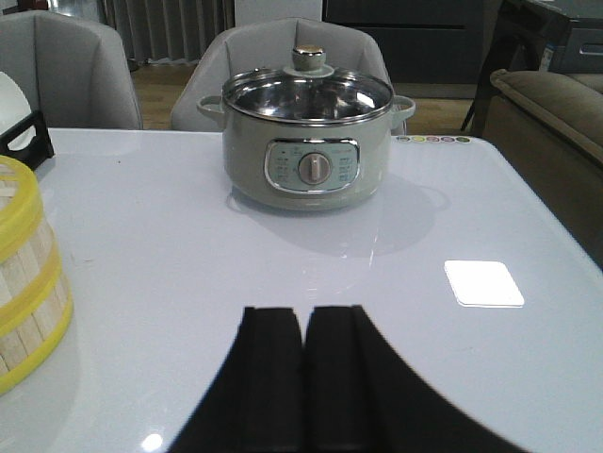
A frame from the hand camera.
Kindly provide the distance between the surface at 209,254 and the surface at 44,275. about 7.4 inches
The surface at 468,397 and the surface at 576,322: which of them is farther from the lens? the surface at 576,322
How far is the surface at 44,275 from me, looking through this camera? about 16.4 inches
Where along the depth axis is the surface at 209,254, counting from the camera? about 22.2 inches
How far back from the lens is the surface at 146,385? about 16.0 inches
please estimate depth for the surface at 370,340 about 3.9 inches
